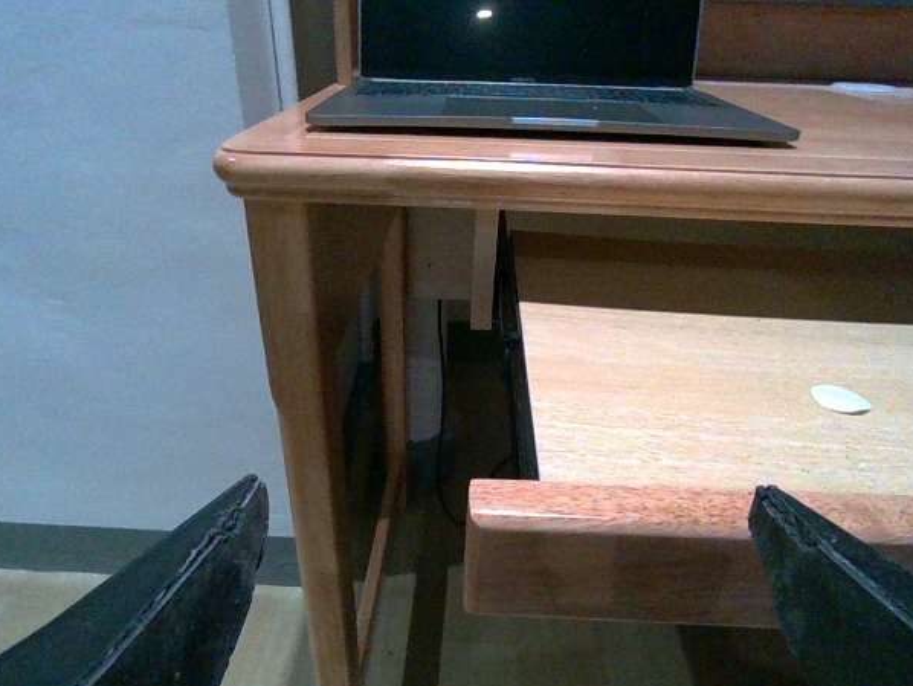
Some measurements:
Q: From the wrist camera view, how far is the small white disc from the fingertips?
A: 24.1 cm.
